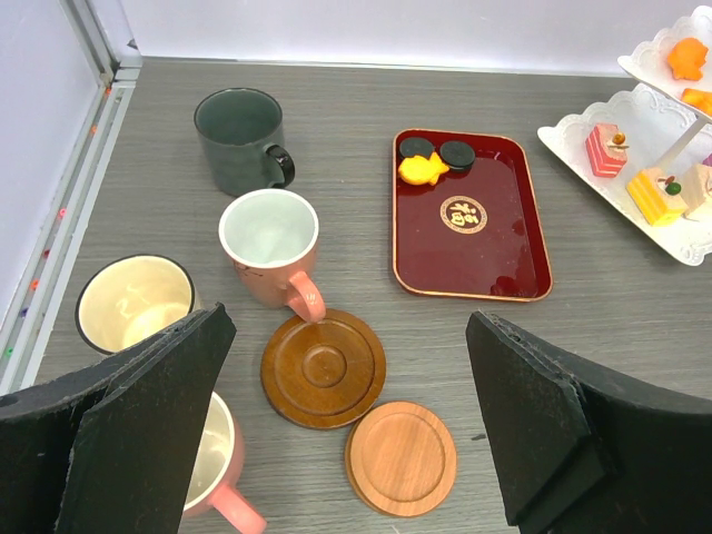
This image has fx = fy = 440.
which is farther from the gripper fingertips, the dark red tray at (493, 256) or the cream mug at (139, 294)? The dark red tray.
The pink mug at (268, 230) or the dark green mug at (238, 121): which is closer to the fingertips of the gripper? The pink mug.
